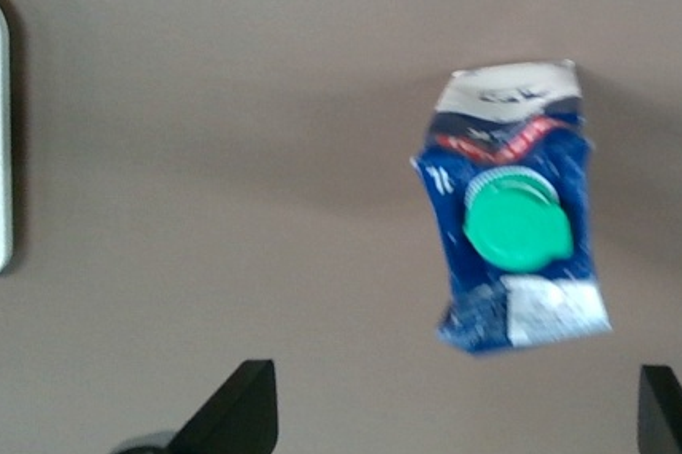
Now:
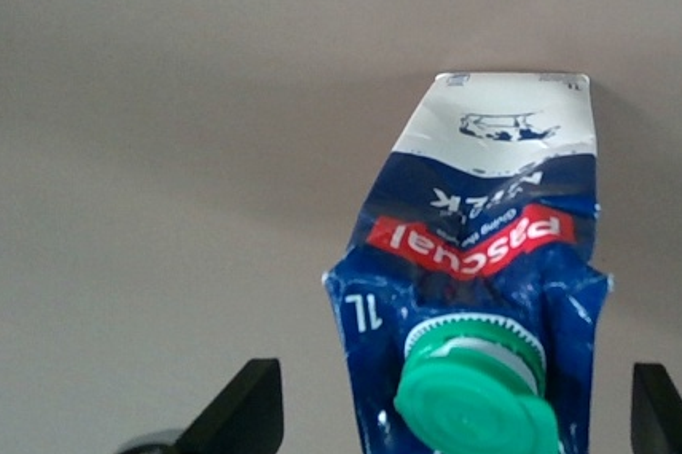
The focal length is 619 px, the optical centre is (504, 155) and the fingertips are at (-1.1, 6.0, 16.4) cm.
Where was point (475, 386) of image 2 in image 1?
[516, 204]
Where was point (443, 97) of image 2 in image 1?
[463, 83]
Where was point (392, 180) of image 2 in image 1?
[440, 124]
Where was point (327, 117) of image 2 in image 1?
[368, 116]
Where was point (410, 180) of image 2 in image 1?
[452, 124]
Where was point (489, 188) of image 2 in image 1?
[507, 127]
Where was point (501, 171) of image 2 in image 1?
[514, 118]
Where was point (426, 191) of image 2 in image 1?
[463, 129]
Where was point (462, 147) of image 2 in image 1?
[483, 107]
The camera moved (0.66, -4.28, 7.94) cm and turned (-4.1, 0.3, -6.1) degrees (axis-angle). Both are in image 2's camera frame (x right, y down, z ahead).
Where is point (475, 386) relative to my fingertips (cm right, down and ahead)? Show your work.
In image 1: (516, 204)
Lens distortion: small
With the camera's turn undone = (516, 204) rotated by (4.1, -0.3, 6.1) degrees = (510, 161)
Parallax in y = 161 − 386 = -225 px
Pixels from centre = 161 − 155 = 6 px
Depth = (focal length × move down − pixels from centre × move ahead) / parallax = (619 × (-4.28) − 6 × 7.94) / (-225) = (-2649.32 − 47.64) / (-225) = -2696.96 / (-225) = 12.0 cm
Right of the camera = (x − centre x) × depth / focal length = (475 − 504) × 12.0 / 619 = -0.6 cm
Down from the camera = (y − centre y) × depth / focal length = (386 − 155) × 12.0 / 619 = 4.5 cm
From the fingertips = (right, down, depth) − fingertips = (-0.6, 4.5, 12.0) − (-1.1, 6.0, 16.4) = (0.5, -1.5, -4.4) cm
Would the fingertips close on that exact spot? no
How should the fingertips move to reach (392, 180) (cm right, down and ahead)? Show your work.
In image 1: (440, 124)
Lens distortion: small
With the camera's turn undone = (440, 124) rotated by (4.1, -0.3, 6.1) degrees = (442, 73)
Parallax in y = 73 − 180 = -107 px
Pixels from centre = 73 − 155 = -82 px
Depth = (focal length × move down − pixels from centre × move ahead) / parallax = (619 × (-4.28) − (-82) × 7.94) / (-107) = (-2649.32 − (-651.08)) / (-107) = -1998.24 / (-107) = 18.7 cm
Right of the camera = (x − centre x) × depth / focal length = (392 − 504) × 18.7 / 619 = -3.4 cm
Down from the camera = (y − centre y) × depth / focal length = (180 − 155) × 18.7 / 619 = 0.8 cm
From the fingertips = (right, down, depth) − fingertips = (-3.4, 0.8, 18.7) − (-1.1, 6.0, 16.4) = (-2.3, -5.2, 2.3) cm
Would the fingertips close on that exact spot? no
